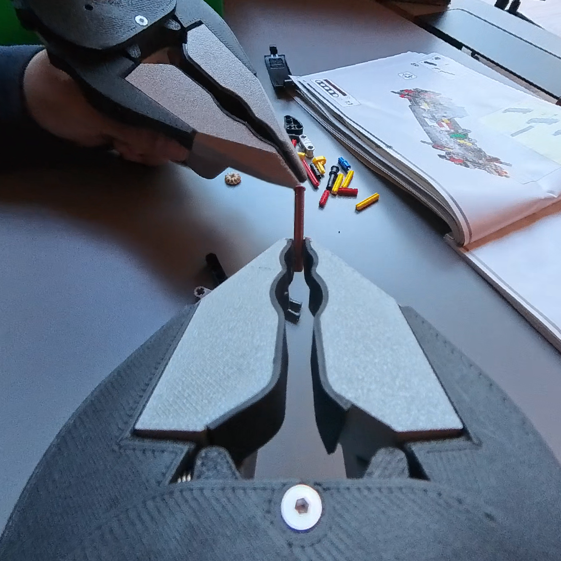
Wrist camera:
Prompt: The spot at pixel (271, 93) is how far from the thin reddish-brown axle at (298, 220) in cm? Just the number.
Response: 26.2

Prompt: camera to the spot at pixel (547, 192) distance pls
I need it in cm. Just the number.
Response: 23.9

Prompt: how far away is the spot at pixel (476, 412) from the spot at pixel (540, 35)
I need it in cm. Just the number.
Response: 64.0

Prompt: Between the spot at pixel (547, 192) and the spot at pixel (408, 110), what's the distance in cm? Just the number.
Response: 14.5

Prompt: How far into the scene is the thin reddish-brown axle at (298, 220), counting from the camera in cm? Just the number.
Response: 14.9

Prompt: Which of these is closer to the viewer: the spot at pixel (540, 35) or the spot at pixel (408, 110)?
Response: spot at pixel (408, 110)

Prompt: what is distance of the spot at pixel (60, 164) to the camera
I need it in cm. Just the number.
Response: 28.0

